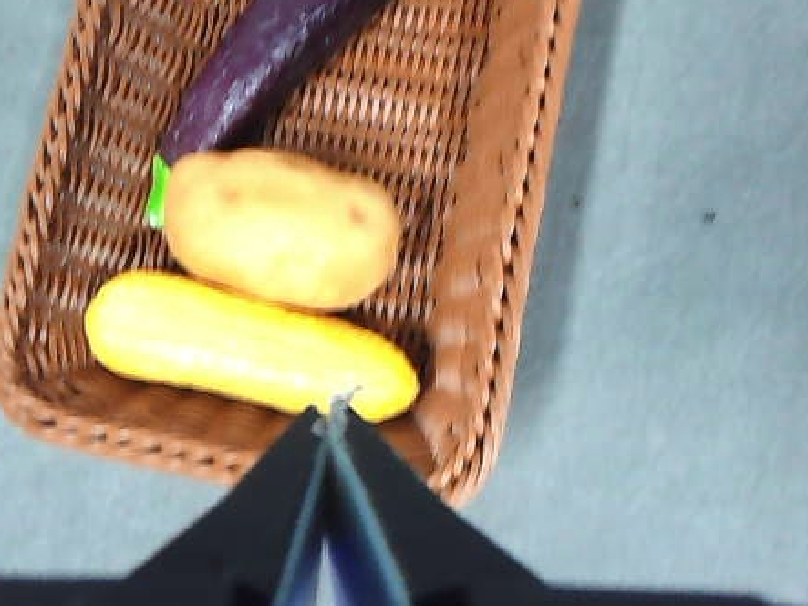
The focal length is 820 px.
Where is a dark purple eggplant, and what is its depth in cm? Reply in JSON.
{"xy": [298, 17], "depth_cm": 33.1}
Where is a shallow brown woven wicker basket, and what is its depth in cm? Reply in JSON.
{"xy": [307, 139], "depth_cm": 36.2}
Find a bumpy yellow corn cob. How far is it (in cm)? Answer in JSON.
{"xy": [248, 347], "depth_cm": 30.6}
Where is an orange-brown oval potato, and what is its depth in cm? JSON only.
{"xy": [283, 227], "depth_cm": 29.4}
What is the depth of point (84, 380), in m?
0.324
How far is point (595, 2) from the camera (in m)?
0.365
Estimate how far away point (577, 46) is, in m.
0.363
